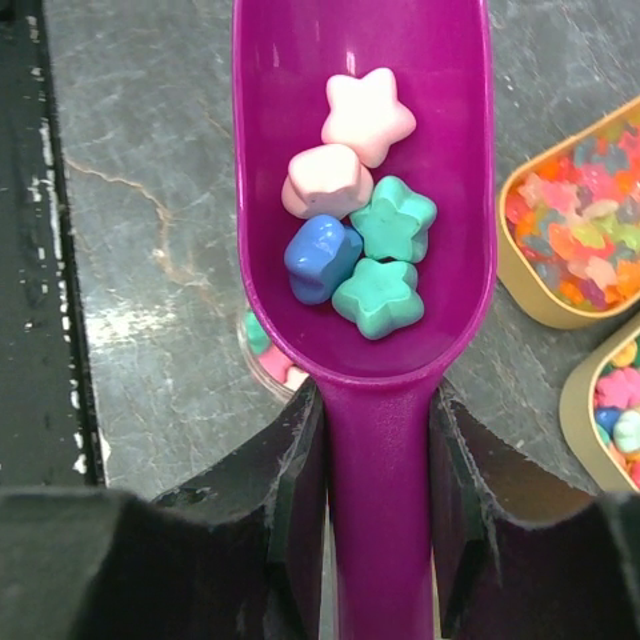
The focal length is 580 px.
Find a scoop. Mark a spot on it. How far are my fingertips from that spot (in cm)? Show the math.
Where the fingertips would meet: pixel (380, 387), depth ≈ 15.0 cm
Scoop: pixel (304, 40), depth ≈ 14.5 cm
Forward = object depth − fingertip depth = 14.5 − 15.0 = -0.5 cm
Right of the fingertips ≈ -1.9 cm
Down from the fingertips ≈ -8.8 cm
Distance = √(forward² + right² + down²) = √((-0.5)² + (-1.9)² + (-8.8)²) = 9.0 cm
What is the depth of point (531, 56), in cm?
41.4
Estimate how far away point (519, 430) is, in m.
0.342
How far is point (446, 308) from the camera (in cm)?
14.2
